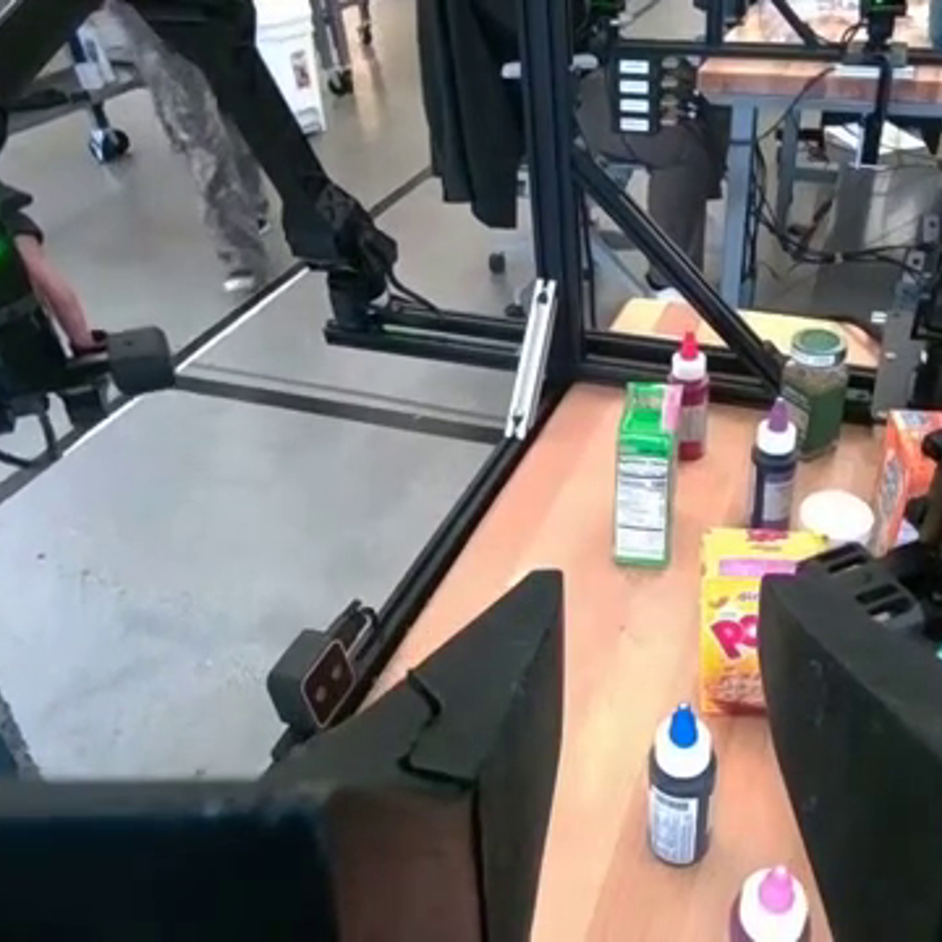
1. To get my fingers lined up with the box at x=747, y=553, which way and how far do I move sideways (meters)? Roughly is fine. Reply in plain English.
Relative to the jaws, the side-to-side position of the box at x=747, y=553 is 0.08 meters right.
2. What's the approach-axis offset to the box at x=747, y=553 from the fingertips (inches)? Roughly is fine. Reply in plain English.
The forward distance from the fingertips along the tool axis to the box at x=747, y=553 is 13 inches.
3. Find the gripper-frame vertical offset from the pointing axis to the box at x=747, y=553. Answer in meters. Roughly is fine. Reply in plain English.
The up/down offset of the box at x=747, y=553 from the tool axis, in gripper coordinates, is 0.16 meters down.
